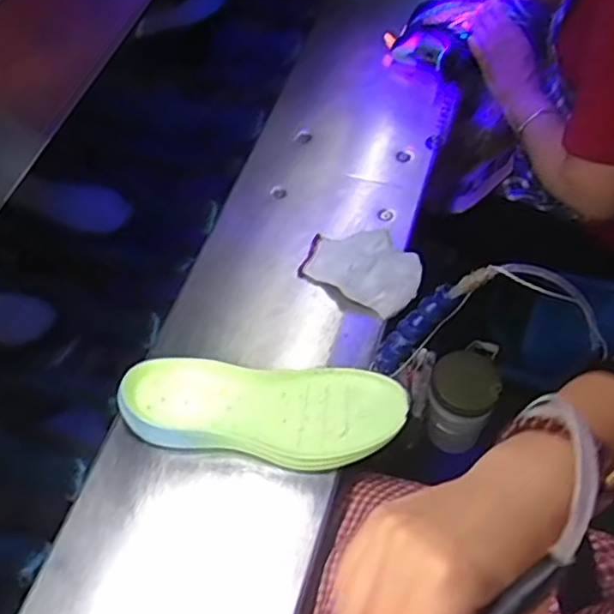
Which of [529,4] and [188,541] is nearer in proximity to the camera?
[188,541]

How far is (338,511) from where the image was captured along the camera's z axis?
681 mm

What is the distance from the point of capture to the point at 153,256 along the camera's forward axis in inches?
33.49

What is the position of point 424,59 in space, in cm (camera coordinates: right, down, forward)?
(16.9, -35.5, 95.7)

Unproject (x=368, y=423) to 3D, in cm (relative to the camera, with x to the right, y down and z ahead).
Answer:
(6.1, 11.5, 65.0)

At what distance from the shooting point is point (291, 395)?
677 millimetres

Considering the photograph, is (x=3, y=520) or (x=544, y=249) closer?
(x=3, y=520)

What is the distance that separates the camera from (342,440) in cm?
64.6

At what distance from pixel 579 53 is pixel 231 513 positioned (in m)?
0.659

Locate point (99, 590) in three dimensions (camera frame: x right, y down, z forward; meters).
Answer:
(-0.193, 0.263, 0.606)

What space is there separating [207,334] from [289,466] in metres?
0.196

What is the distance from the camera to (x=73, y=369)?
2.527 ft

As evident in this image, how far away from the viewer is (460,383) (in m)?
0.711

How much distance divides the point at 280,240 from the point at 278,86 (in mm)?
417

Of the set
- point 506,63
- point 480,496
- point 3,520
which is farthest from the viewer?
point 506,63

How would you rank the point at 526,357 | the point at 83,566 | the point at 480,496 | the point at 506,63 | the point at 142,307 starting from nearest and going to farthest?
the point at 480,496 → the point at 83,566 → the point at 142,307 → the point at 506,63 → the point at 526,357

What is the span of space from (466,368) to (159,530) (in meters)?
0.362

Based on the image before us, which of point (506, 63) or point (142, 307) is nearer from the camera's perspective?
point (142, 307)

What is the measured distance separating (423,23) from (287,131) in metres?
0.247

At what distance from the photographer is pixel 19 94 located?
37.83 inches

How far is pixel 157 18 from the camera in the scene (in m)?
1.094

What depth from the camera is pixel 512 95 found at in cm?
95.1

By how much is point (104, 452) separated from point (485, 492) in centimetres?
46.7
